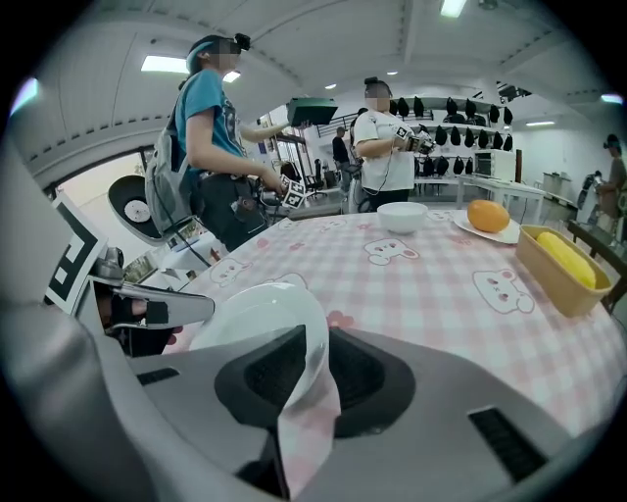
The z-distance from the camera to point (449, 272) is 15.8 cm.
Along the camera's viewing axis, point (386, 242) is 26.2 cm out.
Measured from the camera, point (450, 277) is 15.0 cm away.
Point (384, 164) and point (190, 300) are 115.4 cm apart.
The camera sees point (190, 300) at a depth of 12.1 cm.
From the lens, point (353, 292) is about 17.9 cm away.
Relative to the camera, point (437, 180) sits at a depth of 164.8 cm.
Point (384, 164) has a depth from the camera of 86.2 cm.
